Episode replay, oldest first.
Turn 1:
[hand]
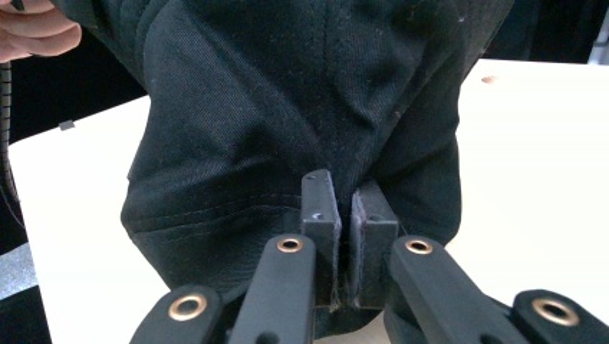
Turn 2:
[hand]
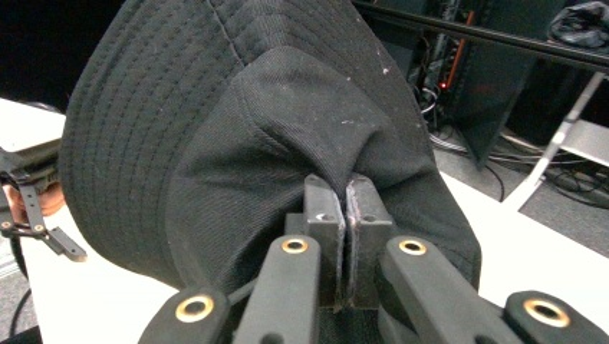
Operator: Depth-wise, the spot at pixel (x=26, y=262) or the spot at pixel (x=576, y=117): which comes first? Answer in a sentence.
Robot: Of the spot at pixel (x=26, y=262) and the spot at pixel (x=576, y=117), the camera is closer to the spot at pixel (x=26, y=262).
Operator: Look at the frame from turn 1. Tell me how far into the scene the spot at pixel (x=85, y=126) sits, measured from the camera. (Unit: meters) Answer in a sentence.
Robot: The z-distance from the camera to the spot at pixel (x=85, y=126) is 0.529 metres.
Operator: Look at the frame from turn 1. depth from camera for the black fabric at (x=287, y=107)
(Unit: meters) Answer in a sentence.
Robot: The distance from the camera to the black fabric at (x=287, y=107) is 0.097 metres.
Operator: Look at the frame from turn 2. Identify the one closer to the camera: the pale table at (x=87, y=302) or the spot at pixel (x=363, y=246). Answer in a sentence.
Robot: In the comparison between the pale table at (x=87, y=302) and the spot at pixel (x=363, y=246), the closer to the camera is the spot at pixel (x=363, y=246).
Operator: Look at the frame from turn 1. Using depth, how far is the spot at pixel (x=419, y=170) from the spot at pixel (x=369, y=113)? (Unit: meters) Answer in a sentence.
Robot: Measured in 3D, the distance from the spot at pixel (x=419, y=170) to the spot at pixel (x=369, y=113) is 0.037 metres.
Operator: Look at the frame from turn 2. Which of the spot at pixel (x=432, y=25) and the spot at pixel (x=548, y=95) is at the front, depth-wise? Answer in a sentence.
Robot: Of the two, the spot at pixel (x=432, y=25) and the spot at pixel (x=548, y=95), the one nearest the camera is the spot at pixel (x=432, y=25).
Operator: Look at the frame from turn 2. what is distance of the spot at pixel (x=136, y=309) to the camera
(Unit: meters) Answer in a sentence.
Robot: The spot at pixel (x=136, y=309) appears at a camera distance of 0.360 metres.
